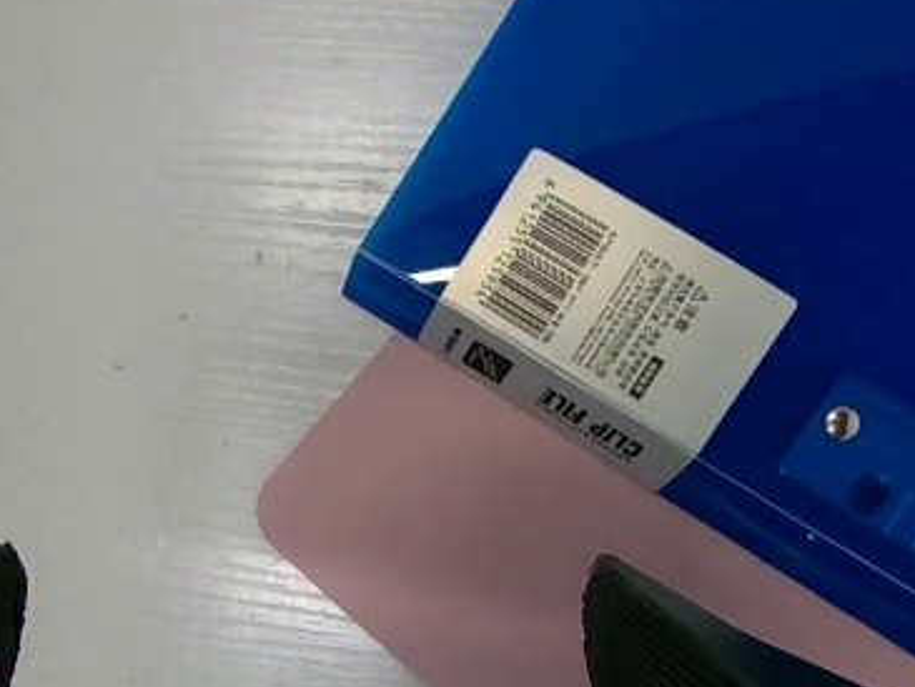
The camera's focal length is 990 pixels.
Give the horizontal offset in the image from the fingertips to the barcode label at (530, 284). Report lengths in millimeters. No need to be exact.
=> 50 right
Give the horizontal offset in the image from the fingertips to the pink sheet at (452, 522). Report lengths in millimeters. No need to be exact.
=> 35 right
Quick one: depth of the barcode label at (530, 284)? Report lengths in millimeters. No need to be exact. Just the number.
=> 229
